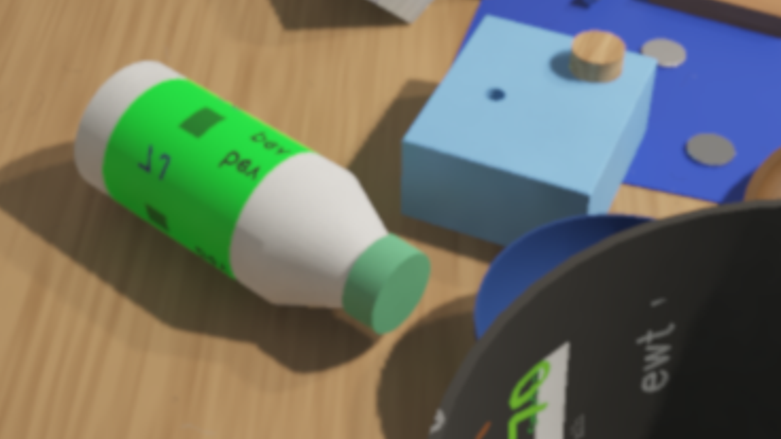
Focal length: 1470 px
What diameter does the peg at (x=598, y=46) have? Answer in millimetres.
20 mm.
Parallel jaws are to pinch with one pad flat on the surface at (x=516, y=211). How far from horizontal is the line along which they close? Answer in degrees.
0 deg.
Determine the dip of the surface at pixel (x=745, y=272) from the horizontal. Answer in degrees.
87 deg.
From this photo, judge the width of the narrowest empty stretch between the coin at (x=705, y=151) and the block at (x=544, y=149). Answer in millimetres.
17 mm.
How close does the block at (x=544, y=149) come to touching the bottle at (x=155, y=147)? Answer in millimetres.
24 mm.
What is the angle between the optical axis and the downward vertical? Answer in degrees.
46 deg.
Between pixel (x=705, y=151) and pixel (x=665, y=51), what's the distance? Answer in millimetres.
65 mm.
